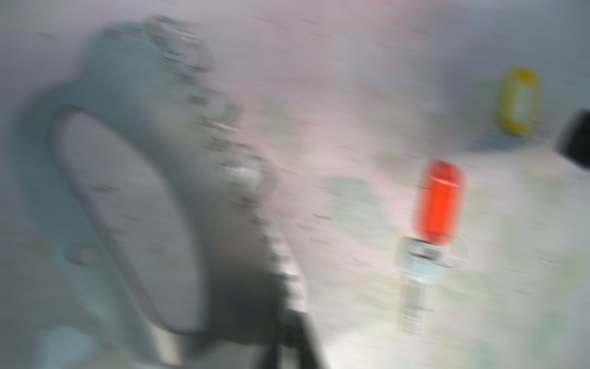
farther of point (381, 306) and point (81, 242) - Point (381, 306)
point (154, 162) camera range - 93mm
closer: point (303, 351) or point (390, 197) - Point (303, 351)
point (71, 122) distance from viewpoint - 86mm
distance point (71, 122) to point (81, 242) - 47mm
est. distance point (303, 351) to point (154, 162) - 94mm
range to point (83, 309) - 85mm
